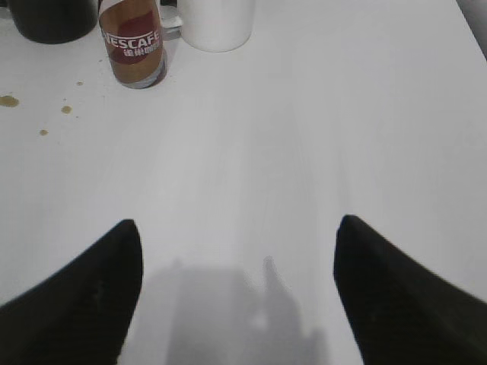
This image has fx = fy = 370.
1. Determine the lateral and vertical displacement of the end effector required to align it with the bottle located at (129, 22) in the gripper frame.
3.7 inches left and 2.1 inches up
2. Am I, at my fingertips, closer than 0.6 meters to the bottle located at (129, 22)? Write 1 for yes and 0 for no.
1
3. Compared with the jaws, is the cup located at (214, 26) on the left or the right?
left
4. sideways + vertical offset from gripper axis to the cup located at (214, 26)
0.9 inches left and 1.8 inches up
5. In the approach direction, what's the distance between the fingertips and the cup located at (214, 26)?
12.8 inches
